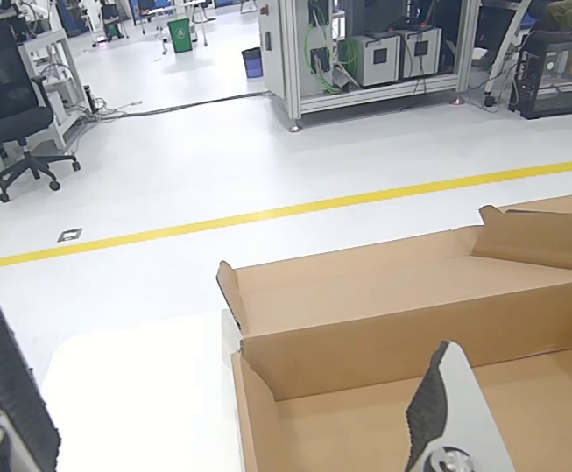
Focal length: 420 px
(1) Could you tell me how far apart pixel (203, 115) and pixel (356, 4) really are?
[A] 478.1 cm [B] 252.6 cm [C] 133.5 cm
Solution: C
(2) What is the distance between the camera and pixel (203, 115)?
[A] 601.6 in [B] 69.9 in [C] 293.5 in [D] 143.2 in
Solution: D
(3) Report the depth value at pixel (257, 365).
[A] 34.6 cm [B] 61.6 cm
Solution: A
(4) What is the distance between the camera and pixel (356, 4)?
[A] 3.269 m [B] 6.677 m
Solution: A
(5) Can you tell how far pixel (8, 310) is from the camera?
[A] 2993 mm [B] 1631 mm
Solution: B
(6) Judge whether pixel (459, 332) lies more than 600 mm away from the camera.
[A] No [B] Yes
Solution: A
